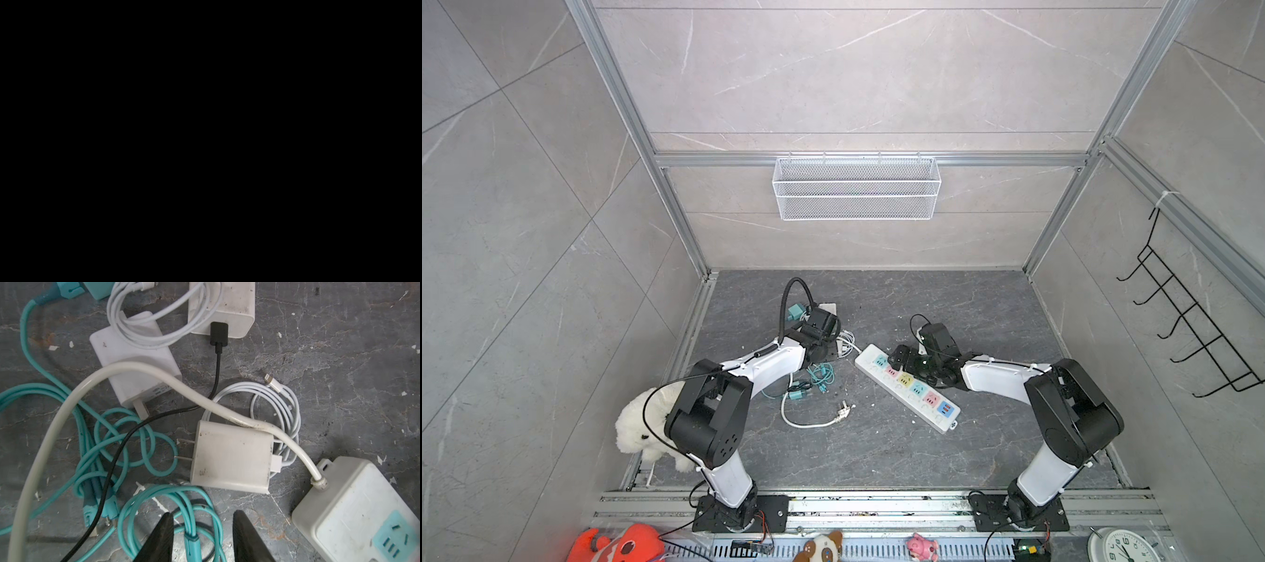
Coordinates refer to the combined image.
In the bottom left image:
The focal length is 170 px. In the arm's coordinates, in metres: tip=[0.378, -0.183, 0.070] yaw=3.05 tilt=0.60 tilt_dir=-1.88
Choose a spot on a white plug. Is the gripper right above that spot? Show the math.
White plug: at (232, 459)
Spot straight below the gripper: (194, 496)
Offset right in the image: about 0.025 m
Offset up in the image: about 0.031 m
Image right, in the arm's axes = (cos(yaw), sin(yaw)) = (cos(3.05), sin(3.05)) = (-0.996, 0.091)
Image up, in the arm's axes = (-sin(yaw), cos(yaw)) = (-0.091, -0.996)
Move = offset right * image right + offset up * image up = 0.025 * (-0.996, 0.091) + 0.031 * (-0.091, -0.996) = (-0.028, -0.029) m
Target = tip + move = (0.378, -0.183) + (-0.028, -0.029) = (0.350, -0.212) m
Length of the move = sqrt((-0.028)^2 + (-0.029)^2) = 0.040 m
Lined up (within 0.02 m)? 0.040 >= 0.02, so no
